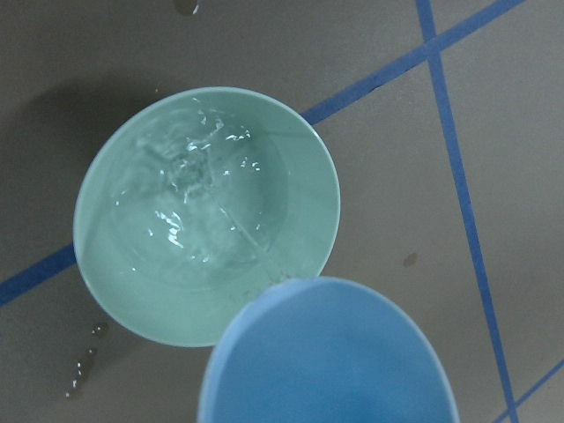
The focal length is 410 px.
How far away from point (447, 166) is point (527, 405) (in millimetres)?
321

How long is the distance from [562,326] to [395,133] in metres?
0.32

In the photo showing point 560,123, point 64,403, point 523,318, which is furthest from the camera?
point 523,318

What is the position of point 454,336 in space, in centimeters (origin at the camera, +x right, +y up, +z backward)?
(14.7, -10.8, -34.8)

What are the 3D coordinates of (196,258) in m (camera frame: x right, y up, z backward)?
(-0.047, -0.027, -0.223)

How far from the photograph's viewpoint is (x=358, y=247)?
0.906ft

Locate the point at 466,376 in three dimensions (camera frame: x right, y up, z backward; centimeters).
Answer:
(17.0, -15.3, -37.3)

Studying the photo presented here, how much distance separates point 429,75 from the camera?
259 mm

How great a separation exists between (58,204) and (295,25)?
149 mm

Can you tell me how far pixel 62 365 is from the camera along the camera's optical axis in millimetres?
215

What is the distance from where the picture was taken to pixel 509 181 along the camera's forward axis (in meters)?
0.32

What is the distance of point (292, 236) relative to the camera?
22.7 cm

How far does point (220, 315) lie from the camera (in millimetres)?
212

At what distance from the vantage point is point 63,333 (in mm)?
211

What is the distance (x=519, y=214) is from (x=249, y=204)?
0.789 ft

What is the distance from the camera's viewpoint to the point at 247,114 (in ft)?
0.62

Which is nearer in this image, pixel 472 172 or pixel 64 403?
pixel 64 403

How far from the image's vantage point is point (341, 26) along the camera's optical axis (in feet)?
0.74

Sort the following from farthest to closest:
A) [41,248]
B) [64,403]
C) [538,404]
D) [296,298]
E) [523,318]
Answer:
[538,404], [523,318], [64,403], [41,248], [296,298]

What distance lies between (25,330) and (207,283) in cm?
9.2

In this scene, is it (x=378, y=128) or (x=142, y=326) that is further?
(x=378, y=128)

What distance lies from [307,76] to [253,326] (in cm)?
13.9

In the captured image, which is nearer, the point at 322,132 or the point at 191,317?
the point at 191,317
